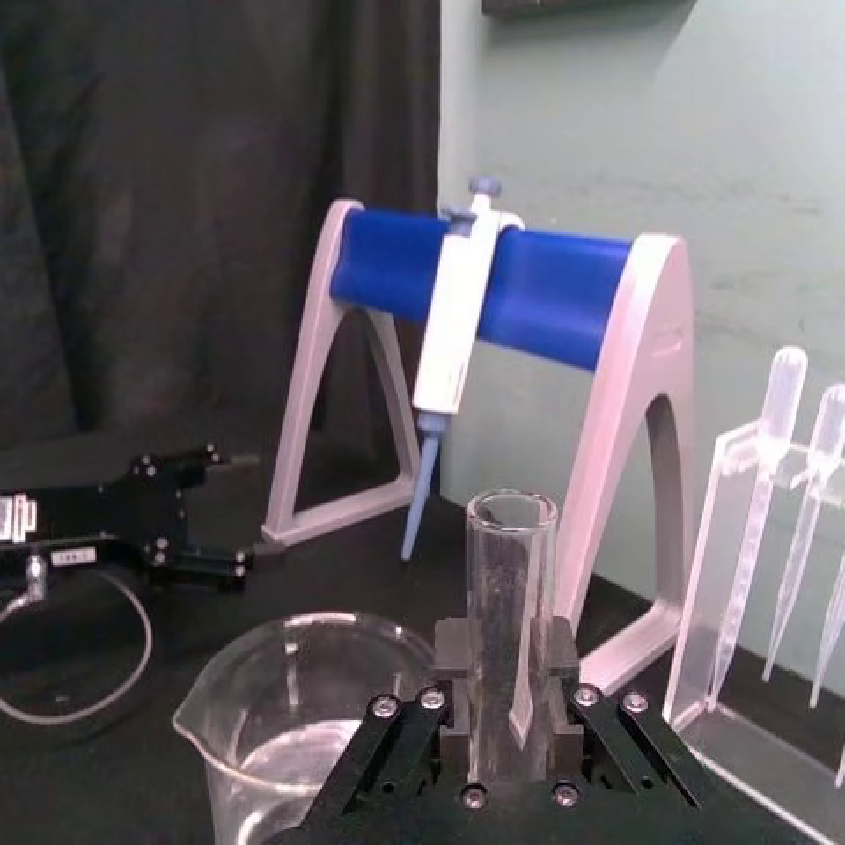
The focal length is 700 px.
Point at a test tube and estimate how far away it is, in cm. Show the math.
Location: (511, 690)
Opposite edges: (469, 635), (548, 635)
Size in the image = 548 − 469 = 79 px
Real size ≈ 1.6 cm
Distance = focal length × real size / size in the image = 700 × 1.6 / 79 = 14.2 cm
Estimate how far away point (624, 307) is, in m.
0.344
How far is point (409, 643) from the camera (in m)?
0.295
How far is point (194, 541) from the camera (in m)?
0.590
